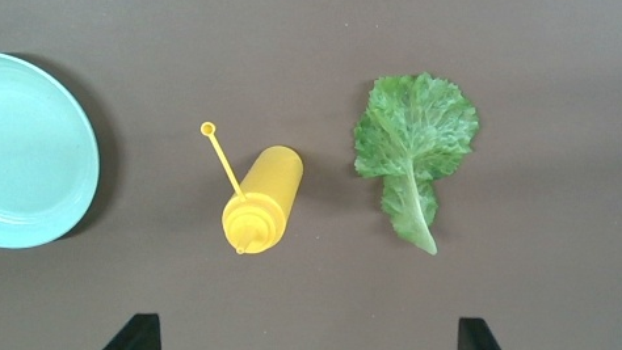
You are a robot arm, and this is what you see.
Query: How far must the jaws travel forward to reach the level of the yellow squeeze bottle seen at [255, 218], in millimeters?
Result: Around 198 mm to go.
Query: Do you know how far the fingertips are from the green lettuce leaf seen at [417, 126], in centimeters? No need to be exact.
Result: The gap is 34 cm.
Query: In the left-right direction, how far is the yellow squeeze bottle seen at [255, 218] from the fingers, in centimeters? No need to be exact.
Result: Just about 5 cm left.
